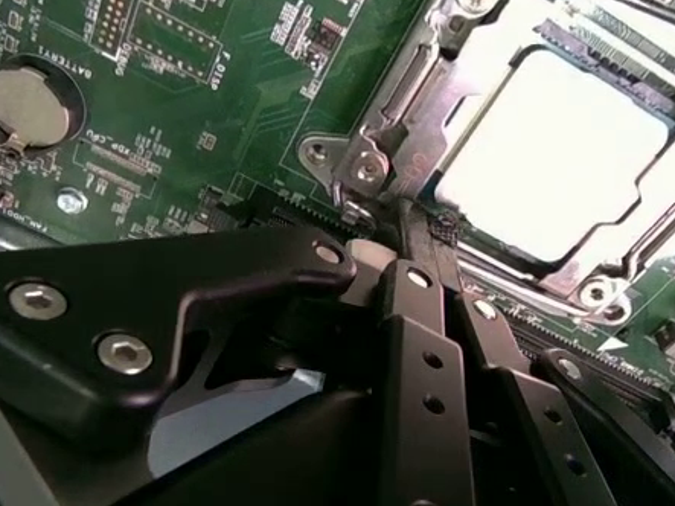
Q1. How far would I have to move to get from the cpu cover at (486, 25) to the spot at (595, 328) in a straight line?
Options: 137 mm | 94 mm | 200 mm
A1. 94 mm

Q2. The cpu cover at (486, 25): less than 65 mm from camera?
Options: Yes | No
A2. No

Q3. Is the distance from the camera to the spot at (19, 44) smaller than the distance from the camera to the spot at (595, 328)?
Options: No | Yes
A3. Yes

